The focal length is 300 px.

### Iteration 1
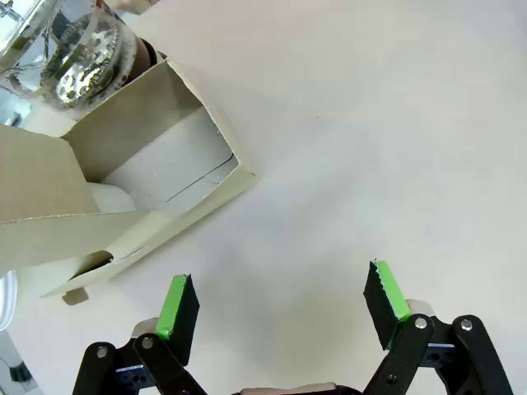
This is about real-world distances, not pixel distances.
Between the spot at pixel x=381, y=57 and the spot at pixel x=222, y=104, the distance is 15.2cm.

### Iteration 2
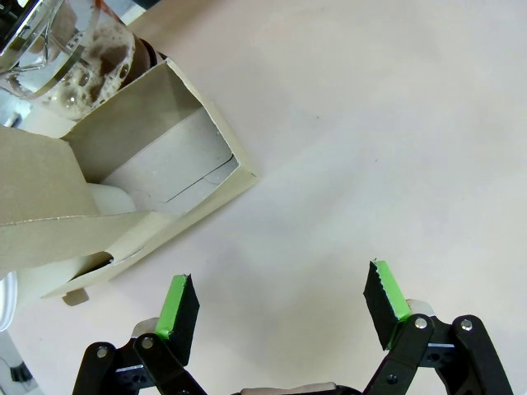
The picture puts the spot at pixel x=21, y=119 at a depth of 29.5cm.

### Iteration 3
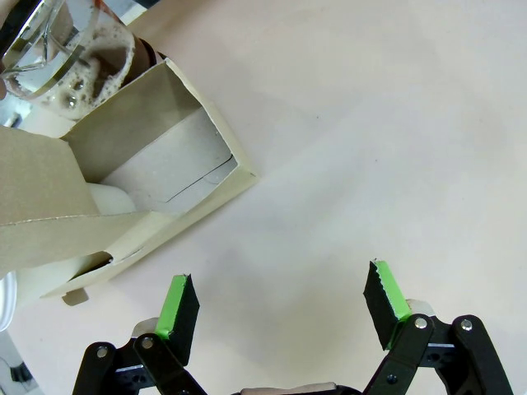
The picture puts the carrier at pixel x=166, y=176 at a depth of 25.8cm.

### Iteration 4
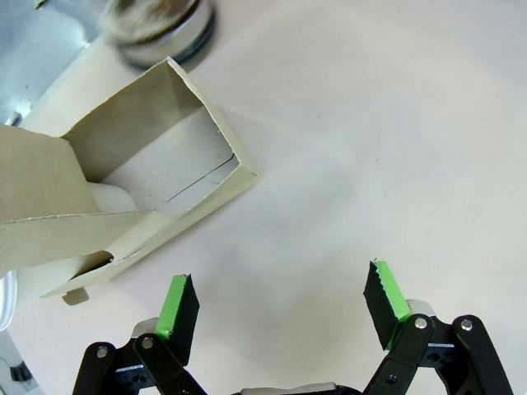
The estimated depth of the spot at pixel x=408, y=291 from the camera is 22.3cm.
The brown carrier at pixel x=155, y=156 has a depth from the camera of 26.0cm.
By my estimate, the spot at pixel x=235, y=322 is 24.3cm from the camera.

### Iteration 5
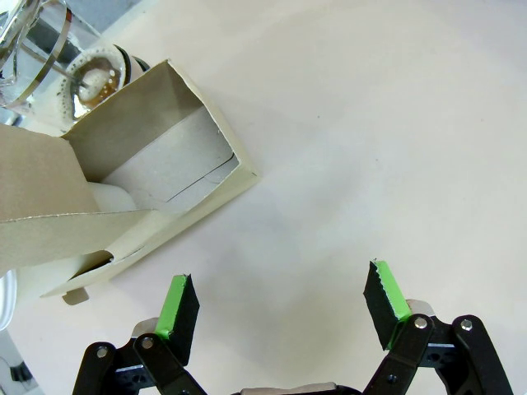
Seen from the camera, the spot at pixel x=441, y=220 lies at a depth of 22.1cm.
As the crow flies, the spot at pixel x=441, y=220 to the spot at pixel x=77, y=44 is 30.0cm.
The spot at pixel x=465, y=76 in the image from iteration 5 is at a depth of 22.2cm.
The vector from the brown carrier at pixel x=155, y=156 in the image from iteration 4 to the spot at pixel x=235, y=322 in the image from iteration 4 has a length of 16.4cm.

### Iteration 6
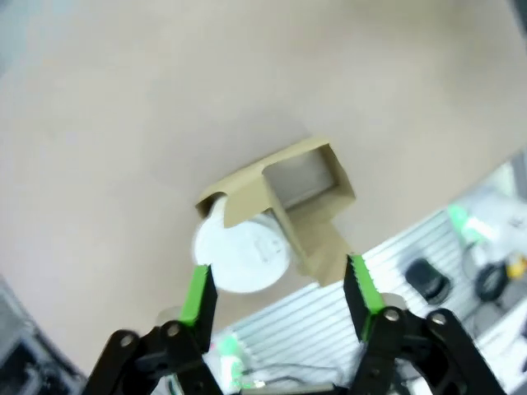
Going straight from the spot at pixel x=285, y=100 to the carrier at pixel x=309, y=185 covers 13.1cm.
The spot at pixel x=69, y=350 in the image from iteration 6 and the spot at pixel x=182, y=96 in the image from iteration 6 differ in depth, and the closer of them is the spot at pixel x=182, y=96 in the image from iteration 6.
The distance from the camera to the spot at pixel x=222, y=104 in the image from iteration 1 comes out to 25.4cm.
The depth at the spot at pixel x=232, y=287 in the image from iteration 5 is 24.4cm.
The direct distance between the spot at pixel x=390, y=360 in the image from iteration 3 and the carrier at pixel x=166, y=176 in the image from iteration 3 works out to 23.4cm.
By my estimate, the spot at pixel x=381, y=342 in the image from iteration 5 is 10.4cm from the camera.
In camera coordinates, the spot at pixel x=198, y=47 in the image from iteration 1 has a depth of 26.1cm.
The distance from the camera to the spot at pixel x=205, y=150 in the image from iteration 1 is 25.4cm.
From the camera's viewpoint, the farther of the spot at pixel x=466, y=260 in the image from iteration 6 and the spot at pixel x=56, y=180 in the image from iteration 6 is the spot at pixel x=466, y=260 in the image from iteration 6.
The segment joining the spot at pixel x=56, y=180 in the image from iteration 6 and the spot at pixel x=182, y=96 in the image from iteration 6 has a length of 25.7cm.
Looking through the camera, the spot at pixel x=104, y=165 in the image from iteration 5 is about 24.4cm away.
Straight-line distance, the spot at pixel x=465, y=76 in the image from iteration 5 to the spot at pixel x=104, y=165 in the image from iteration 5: 34.9cm.
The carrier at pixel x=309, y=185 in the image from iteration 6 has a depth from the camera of 44.2cm.
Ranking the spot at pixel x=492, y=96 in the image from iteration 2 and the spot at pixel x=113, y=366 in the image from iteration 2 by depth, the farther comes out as the spot at pixel x=492, y=96 in the image from iteration 2.
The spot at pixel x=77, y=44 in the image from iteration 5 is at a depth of 14.4cm.
